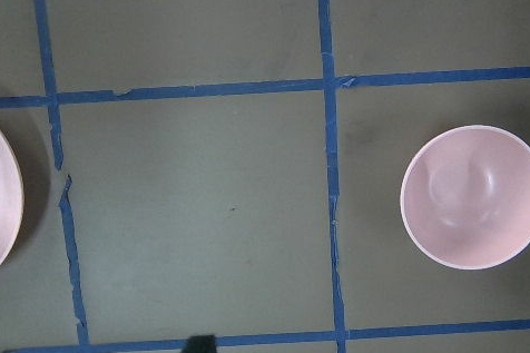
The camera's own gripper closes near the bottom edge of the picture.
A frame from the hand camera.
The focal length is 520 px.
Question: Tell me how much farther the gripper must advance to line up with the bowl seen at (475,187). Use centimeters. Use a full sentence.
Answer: Along the gripper's pointing direction, the bowl seen at (475,187) lies ahead of the fingertips by 30 centimetres.

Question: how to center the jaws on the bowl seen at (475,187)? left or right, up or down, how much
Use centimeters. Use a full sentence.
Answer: To center the bowl seen at (475,187) on the tool axis, the gripper moves 11 centimetres to the right and 0 centimetres up.

